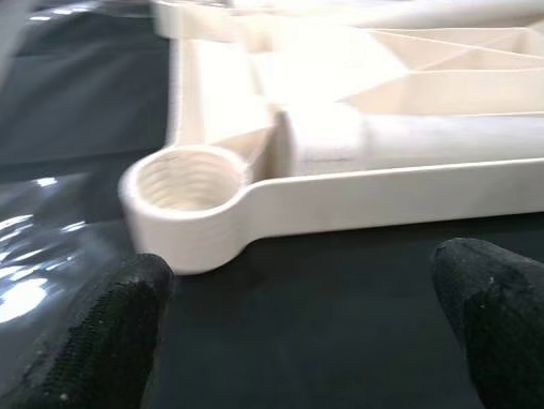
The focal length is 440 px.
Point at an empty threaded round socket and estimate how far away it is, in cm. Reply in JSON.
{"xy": [187, 183], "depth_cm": 20.6}
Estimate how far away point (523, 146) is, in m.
0.227
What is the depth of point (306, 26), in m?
0.411
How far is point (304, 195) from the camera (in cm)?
20.5
